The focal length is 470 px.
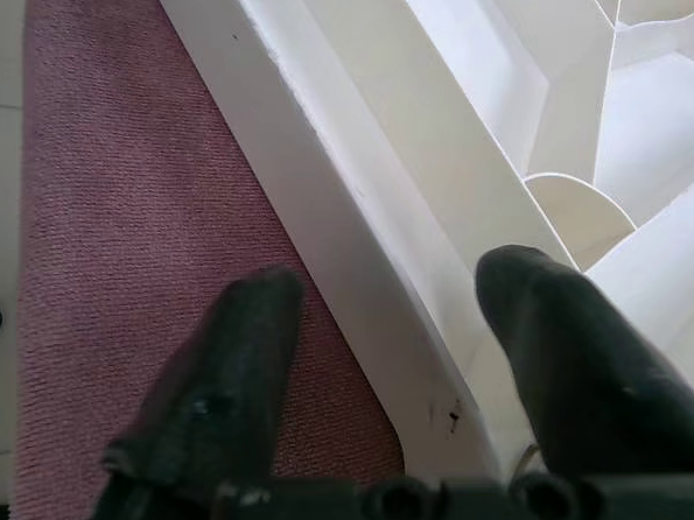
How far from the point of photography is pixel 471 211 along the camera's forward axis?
14.1 centimetres

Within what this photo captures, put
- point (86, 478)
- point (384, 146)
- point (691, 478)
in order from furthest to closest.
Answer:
point (384, 146) > point (86, 478) > point (691, 478)

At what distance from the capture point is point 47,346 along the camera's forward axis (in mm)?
103

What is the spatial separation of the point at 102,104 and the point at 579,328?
13.3 centimetres

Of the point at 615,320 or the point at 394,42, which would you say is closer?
the point at 615,320

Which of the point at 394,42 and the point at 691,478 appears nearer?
the point at 691,478

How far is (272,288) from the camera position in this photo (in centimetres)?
9.5

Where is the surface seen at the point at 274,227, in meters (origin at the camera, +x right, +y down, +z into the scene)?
(-0.021, -0.009, 0.137)

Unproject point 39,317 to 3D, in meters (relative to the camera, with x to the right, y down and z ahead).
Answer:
(-0.067, 0.013, 0.104)

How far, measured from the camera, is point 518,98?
0.698ft

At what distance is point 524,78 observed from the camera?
8.64 inches

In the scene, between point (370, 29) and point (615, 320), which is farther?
point (370, 29)

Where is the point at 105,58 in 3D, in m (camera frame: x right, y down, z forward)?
(-0.072, -0.060, 0.139)

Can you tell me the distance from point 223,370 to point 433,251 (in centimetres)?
8.1

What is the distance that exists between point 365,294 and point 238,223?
0.043 meters

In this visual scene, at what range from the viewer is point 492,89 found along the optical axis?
209 millimetres

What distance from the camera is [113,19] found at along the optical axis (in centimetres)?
14.6

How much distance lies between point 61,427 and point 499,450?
0.294 feet

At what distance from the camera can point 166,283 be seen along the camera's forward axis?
0.389 ft

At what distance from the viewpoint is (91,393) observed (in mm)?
103

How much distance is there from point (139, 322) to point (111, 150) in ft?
0.161

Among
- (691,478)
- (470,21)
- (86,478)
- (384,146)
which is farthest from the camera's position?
(470,21)

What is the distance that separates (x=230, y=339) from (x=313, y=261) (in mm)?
61
